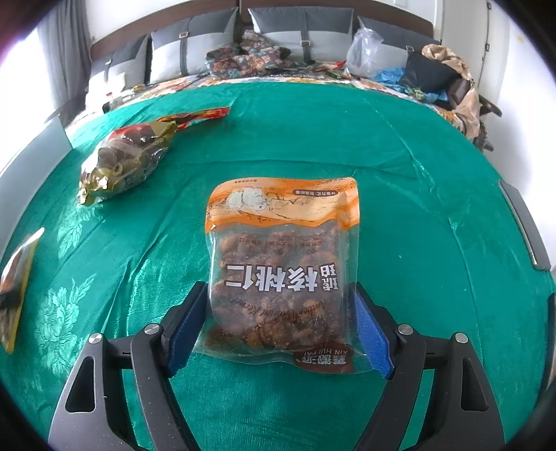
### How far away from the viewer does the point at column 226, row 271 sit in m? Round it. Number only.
0.11

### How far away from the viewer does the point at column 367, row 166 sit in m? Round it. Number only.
0.19

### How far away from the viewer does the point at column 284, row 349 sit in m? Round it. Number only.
0.09

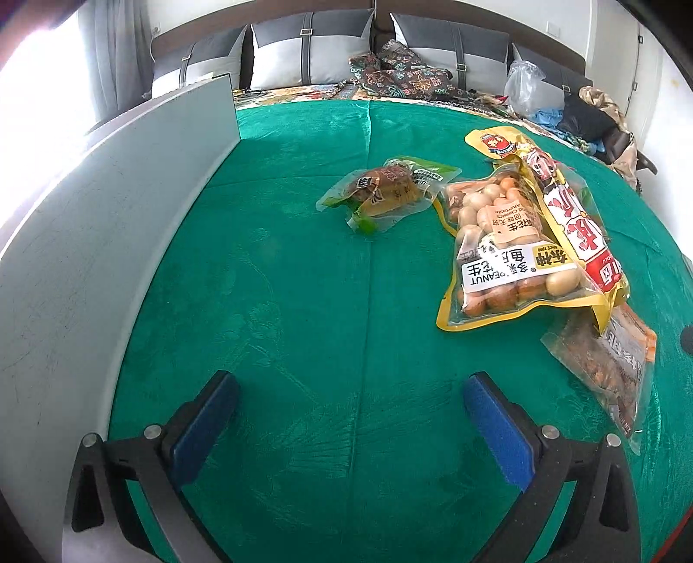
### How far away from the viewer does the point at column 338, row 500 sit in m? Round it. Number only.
0.08

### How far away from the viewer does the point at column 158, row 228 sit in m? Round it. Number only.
0.16

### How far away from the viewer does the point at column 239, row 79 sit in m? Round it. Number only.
0.87

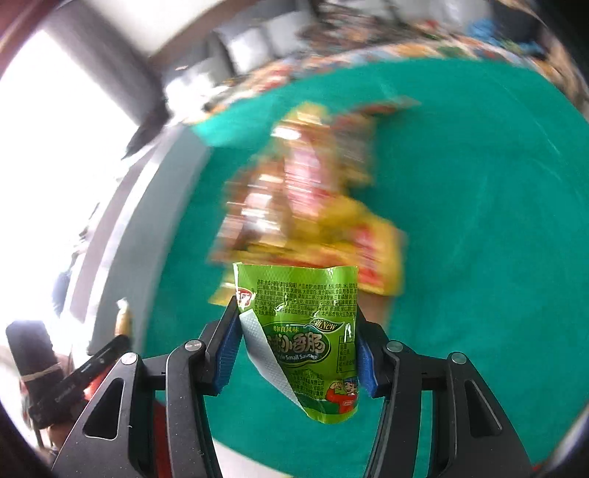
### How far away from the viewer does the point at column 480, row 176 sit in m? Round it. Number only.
0.18

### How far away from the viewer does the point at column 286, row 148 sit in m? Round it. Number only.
0.24

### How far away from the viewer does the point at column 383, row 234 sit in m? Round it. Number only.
0.19

